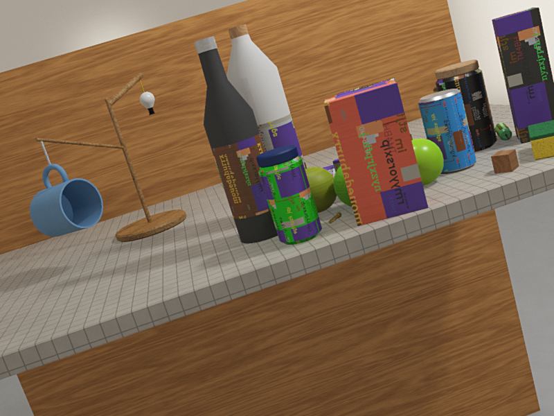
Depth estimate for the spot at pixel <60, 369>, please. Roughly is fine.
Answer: Roughly 63 in.
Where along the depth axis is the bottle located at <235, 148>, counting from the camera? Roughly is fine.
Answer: Roughly 36 in.
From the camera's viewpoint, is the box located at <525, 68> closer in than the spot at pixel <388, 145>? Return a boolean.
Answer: False
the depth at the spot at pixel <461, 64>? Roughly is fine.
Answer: Roughly 43 in.
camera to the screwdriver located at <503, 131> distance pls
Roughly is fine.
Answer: Roughly 44 in.
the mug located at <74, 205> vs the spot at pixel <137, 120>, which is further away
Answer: The spot at pixel <137, 120>.
